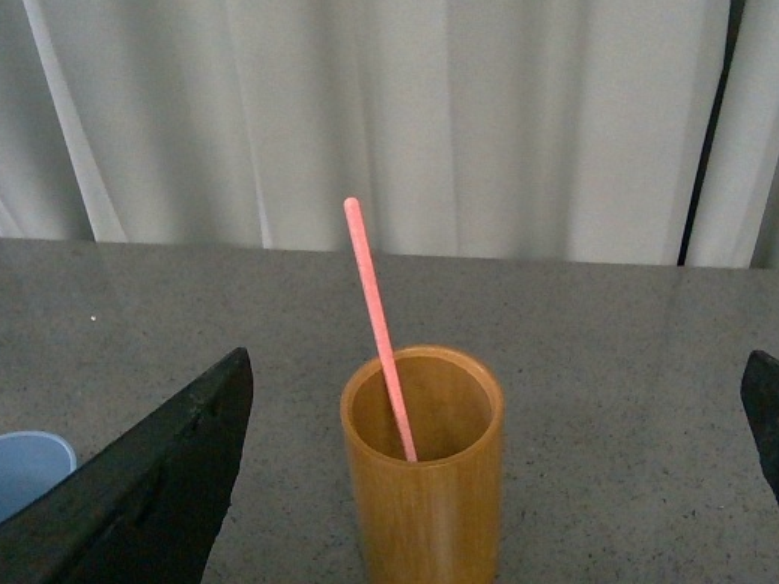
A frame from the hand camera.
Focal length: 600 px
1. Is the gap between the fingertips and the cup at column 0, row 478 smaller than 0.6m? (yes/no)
yes
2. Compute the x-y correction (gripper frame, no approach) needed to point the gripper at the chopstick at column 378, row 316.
left by 0.039m, down by 0.120m
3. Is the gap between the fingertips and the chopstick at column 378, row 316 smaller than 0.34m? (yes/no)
yes
